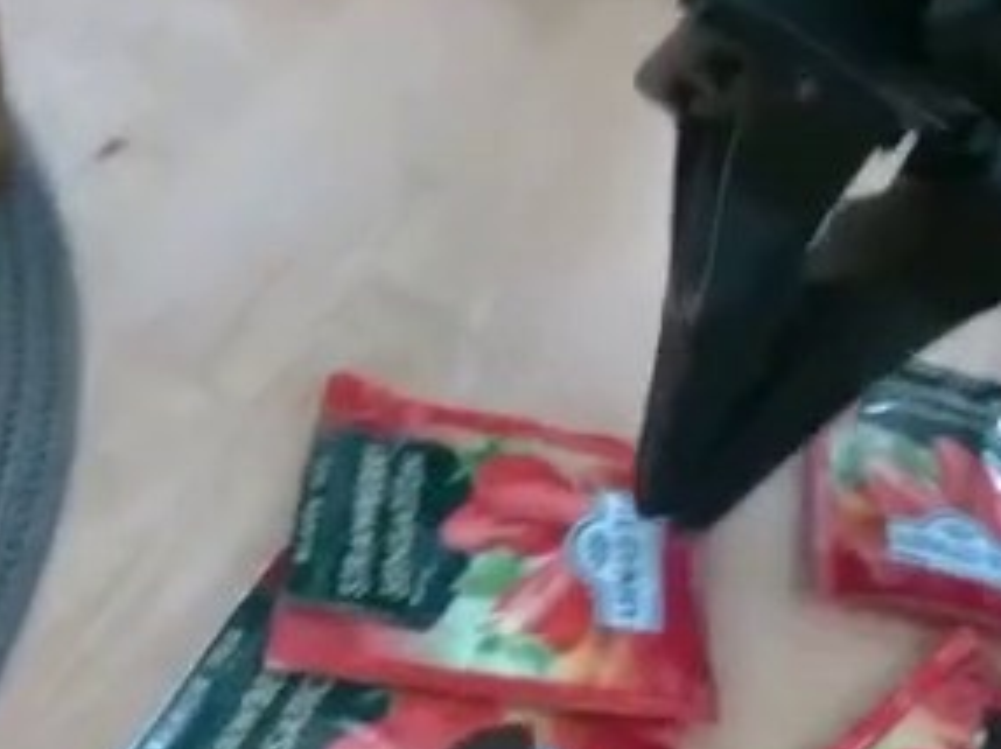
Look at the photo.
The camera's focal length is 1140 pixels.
[request] Which way should the gripper drift, left or right, to steer clear of the red tea packet at column 939, row 512?
A) right
B) left
[reply] B) left
[request] In a photo editor, should I drag the red tea packet at column 939, row 512 right or left to bring it horizontally closer to the red strawberry packet at column 481, row 586?
A) right
B) left
[reply] B) left
